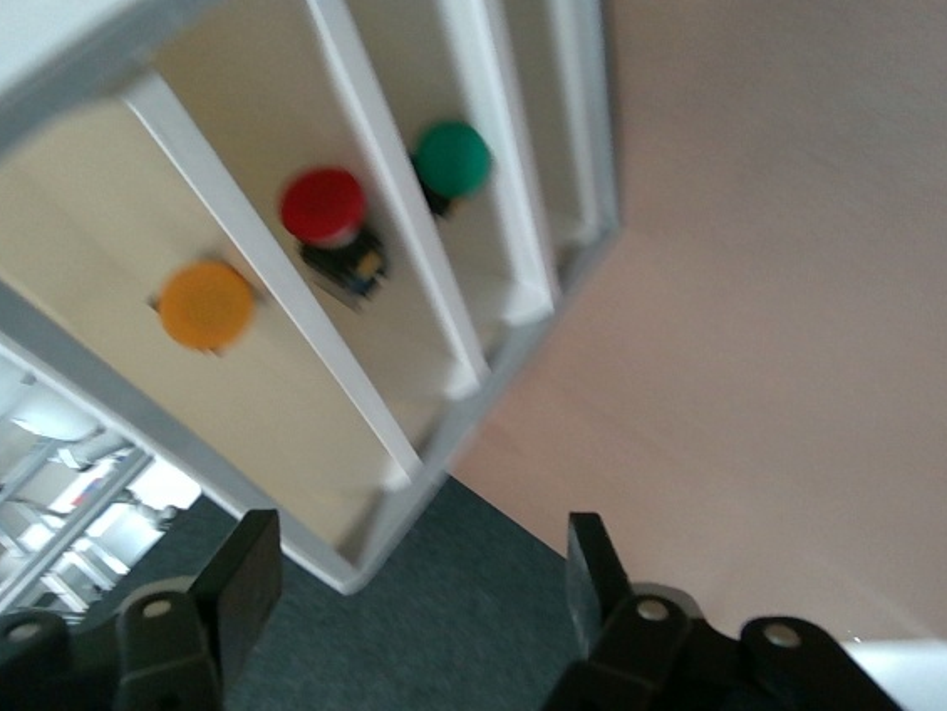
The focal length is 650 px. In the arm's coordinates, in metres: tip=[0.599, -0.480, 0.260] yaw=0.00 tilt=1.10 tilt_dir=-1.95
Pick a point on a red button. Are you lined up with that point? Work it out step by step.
Red button: at (320, 203)
Going straight down, the gripper lands at: (805, 2)
Gap right in the picture ≈ -0.136 m
Gap up in the picture ≈ -0.056 m
Picture right, in the arm's axes = (cos(yaw), sin(yaw)) = (cos(0.00), sin(0.00)) = (1.000, 0.000)
Picture up, in the arm's axes = (-sin(yaw), cos(yaw)) = (0.000, 1.000)
Move = gap right · picture right + gap up · picture up = -0.136 · (1.000, 0.000) + (-0.056) · (0.000, 1.000) = (-0.136, -0.056) m
Goal = tip + move = (0.599, -0.480) + (-0.136, -0.056) = (0.463, -0.536) m
Distance to move = √((-0.136)² + (-0.056)²) = 0.147 m
Lined up (within 0.02 m)? 0.147 ≥ 0.02, so no
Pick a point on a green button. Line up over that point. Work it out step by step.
Green button: at (451, 158)
Going straight down, the gripper lands at: (805, 2)
Gap right in the picture ≈ -0.111 m
Gap up in the picture ≈ -0.072 m
Picture right, in the arm's axes = (cos(yaw), sin(yaw)) = (cos(0.00), sin(0.00)) = (1.000, 0.000)
Picture up, in the arm's axes = (-sin(yaw), cos(yaw)) = (0.000, 1.000)
Move = gap right · picture right + gap up · picture up = -0.111 · (1.000, 0.000) + (-0.072) · (0.000, 1.000) = (-0.111, -0.072) m
Goal = tip + move = (0.599, -0.480) + (-0.111, -0.072) = (0.488, -0.552) m
Distance to move = √((-0.111)² + (-0.072)²) = 0.132 m
Lined up before the move (within 0.02 m)? 0.132 ≥ 0.02, so no
